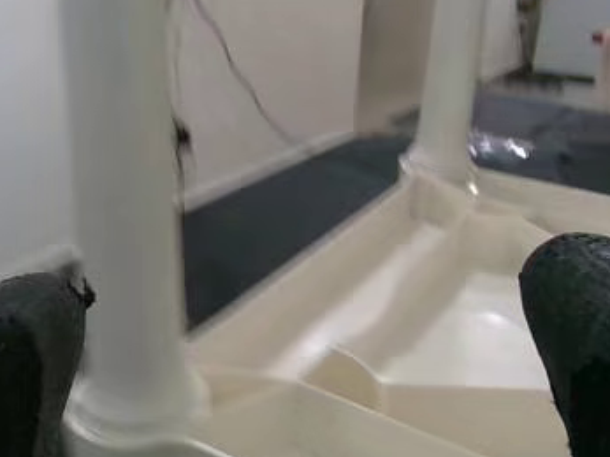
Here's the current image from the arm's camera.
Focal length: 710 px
camera depth of pixel 248,319 - 376 millimeters
depth of pixel 173,225 - 275 millimeters
which farther pixel 72,141 vs pixel 580,313 - pixel 72,141
pixel 572,336/pixel 204,412 farther from lens - pixel 204,412
pixel 145,215 depth - 261 millimeters
